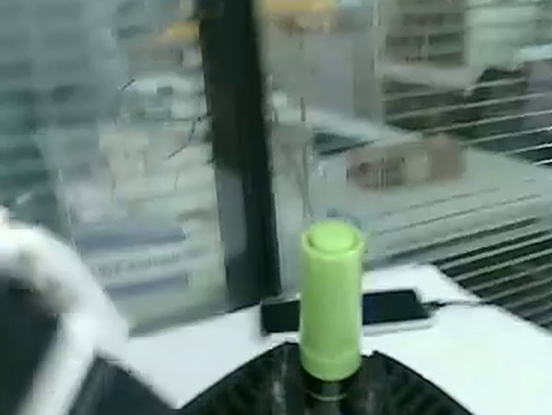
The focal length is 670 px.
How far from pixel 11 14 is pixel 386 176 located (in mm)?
414

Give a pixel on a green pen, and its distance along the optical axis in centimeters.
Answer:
(331, 298), 11.8 centimeters

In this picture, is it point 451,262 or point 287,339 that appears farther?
point 451,262

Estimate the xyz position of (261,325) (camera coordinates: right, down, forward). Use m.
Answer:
(-0.015, 0.116, 0.662)

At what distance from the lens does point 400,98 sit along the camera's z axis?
78.3 centimetres

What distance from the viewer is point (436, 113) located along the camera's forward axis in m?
0.809

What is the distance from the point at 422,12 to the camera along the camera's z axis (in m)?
0.770

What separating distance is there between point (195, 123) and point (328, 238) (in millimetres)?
602

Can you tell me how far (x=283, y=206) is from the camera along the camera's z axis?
2.454 ft

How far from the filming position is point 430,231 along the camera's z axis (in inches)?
33.21

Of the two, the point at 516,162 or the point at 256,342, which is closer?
the point at 256,342

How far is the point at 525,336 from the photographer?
1.985 feet

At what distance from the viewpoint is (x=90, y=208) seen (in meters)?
0.685

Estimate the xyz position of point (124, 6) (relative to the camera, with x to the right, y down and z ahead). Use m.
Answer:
(-0.135, -0.181, 0.656)

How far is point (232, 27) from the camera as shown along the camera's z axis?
68.7 cm

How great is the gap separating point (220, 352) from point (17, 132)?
268 mm

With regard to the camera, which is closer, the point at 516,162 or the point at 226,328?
the point at 226,328

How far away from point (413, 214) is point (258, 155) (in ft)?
0.754
